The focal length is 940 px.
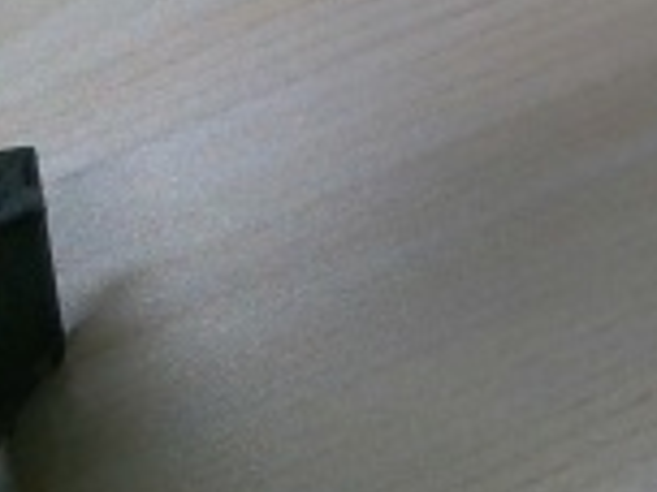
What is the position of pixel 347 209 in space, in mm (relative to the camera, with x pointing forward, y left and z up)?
(115, -3, 5)

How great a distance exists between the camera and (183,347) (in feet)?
0.37

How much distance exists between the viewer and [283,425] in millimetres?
108

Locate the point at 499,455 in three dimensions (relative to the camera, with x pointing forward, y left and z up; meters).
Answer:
(0.105, -0.019, -0.023)

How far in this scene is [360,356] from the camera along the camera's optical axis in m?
0.11

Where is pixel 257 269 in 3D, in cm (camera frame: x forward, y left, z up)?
(11.4, 0.8, -0.3)

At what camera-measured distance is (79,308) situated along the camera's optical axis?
11.5cm

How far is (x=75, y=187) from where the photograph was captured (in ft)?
0.39

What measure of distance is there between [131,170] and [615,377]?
2.49 inches

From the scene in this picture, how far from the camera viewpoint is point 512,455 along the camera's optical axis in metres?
0.10

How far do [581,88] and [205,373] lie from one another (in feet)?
0.19

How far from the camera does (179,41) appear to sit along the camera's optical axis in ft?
0.41

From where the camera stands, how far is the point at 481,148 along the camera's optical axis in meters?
0.12

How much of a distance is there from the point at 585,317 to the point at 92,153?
63mm

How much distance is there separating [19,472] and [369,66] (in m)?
0.06

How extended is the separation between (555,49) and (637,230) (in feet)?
0.09

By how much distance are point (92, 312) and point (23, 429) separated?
14mm

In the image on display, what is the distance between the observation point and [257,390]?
0.359 ft
